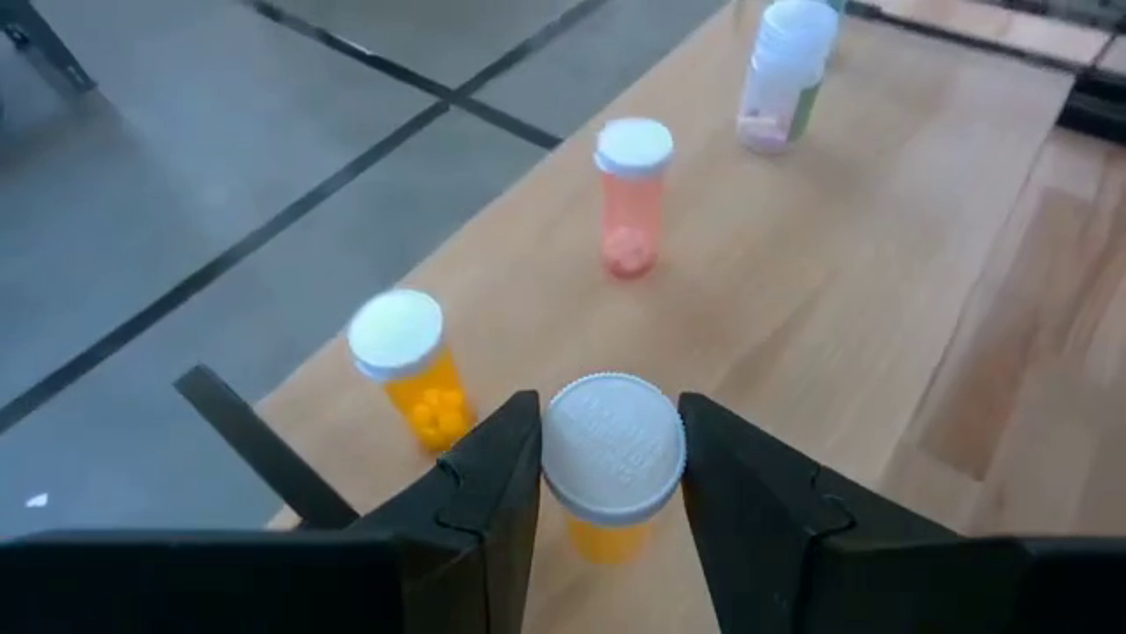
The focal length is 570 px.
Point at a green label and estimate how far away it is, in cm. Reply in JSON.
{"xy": [803, 111], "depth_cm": 26.8}
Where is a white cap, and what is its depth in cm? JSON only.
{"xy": [616, 451], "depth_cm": 9.7}
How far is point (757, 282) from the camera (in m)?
0.235
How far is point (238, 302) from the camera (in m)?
1.449
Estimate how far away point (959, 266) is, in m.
0.233
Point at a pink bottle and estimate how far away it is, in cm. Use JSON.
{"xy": [636, 140], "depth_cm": 20.1}
